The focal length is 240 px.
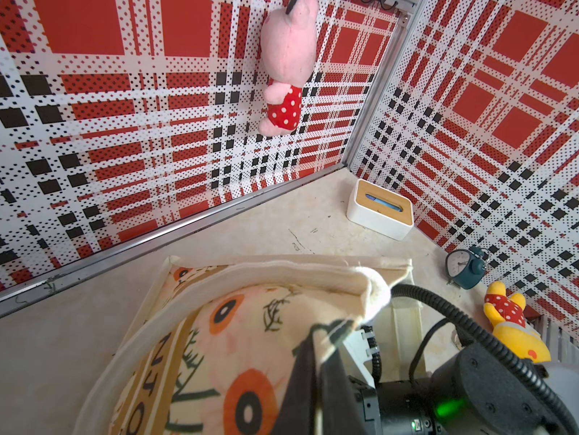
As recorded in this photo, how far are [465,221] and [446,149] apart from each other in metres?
0.215

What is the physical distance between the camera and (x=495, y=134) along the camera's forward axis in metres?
0.569

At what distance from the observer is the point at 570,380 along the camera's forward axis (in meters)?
0.181

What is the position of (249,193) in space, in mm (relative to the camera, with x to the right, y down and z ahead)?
(-105, -61, 684)

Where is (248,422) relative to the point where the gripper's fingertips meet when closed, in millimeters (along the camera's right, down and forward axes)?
(-27, 25, 4)

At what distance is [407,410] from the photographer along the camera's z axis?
20.5 centimetres

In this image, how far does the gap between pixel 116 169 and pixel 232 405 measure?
435 millimetres

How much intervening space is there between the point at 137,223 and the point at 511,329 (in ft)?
2.659

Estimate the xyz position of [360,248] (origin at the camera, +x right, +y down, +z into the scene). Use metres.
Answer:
(0.188, 0.075, 0.619)

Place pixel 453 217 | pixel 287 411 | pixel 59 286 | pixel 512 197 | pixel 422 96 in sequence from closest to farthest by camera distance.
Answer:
pixel 287 411
pixel 59 286
pixel 512 197
pixel 422 96
pixel 453 217

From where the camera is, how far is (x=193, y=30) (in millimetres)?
360

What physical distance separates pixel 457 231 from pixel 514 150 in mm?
261

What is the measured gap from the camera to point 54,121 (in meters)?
0.337

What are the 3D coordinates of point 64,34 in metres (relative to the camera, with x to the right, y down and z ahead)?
(-0.240, -0.184, 0.290)

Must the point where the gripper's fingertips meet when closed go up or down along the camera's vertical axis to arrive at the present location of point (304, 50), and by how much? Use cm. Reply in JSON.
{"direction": "up", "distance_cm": 28.7}

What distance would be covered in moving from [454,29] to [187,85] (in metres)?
0.642

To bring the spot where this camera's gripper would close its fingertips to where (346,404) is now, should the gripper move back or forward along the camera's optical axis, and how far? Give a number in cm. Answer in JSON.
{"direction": "back", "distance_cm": 3.2}

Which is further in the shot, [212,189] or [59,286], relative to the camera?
[212,189]

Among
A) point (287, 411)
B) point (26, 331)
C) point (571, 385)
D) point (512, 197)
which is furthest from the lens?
point (512, 197)

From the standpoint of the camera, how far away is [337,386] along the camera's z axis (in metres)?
0.069

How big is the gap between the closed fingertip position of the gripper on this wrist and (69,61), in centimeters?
39.9

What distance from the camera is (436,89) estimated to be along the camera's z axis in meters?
0.632

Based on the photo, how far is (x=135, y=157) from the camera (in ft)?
1.424

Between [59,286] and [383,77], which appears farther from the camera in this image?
[383,77]

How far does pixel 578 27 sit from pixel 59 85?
87.3 cm

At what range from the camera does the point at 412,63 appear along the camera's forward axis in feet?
2.146

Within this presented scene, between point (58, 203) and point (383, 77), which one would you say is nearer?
point (58, 203)
